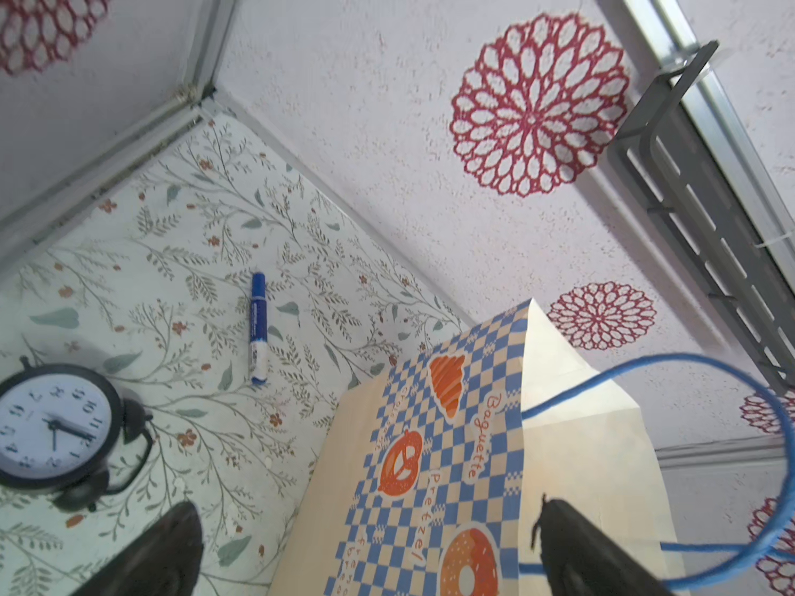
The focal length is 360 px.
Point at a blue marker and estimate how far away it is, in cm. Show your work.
Pixel: (258, 307)
Endpoints: (258, 272), (259, 384)
Apparent span = √((259 − 258)² + (384 − 272)²) = 112 px
True span ≈ 13.0 cm
Depth = focal length × true span / apparent span = 360 × 13.0 / 112 = 41.8 cm
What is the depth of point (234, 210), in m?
0.47
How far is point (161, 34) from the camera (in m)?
0.42
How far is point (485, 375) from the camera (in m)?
0.25
